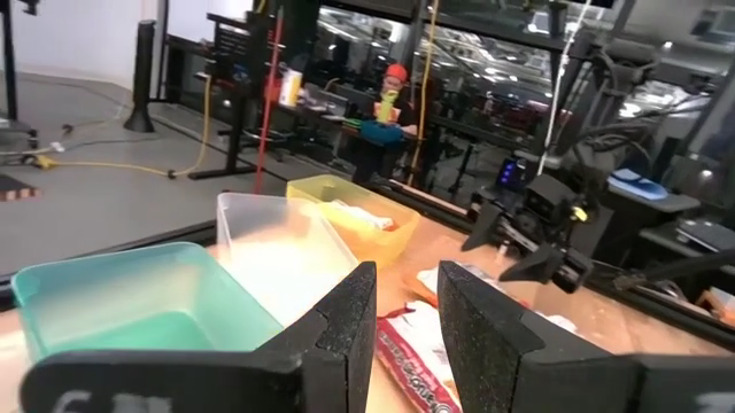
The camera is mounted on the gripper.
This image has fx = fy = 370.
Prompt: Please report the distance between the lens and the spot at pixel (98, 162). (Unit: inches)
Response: Estimated at 97.9 in.

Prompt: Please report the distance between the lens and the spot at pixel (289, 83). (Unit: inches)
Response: Estimated at 94.1 in.

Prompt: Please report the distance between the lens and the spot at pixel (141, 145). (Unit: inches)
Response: Estimated at 117.8 in.

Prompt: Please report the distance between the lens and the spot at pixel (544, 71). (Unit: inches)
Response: Estimated at 127.1 in.

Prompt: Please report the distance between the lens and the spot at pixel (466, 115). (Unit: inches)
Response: Estimated at 135.2 in.

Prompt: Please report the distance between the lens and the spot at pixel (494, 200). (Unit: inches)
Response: Estimated at 20.5 in.

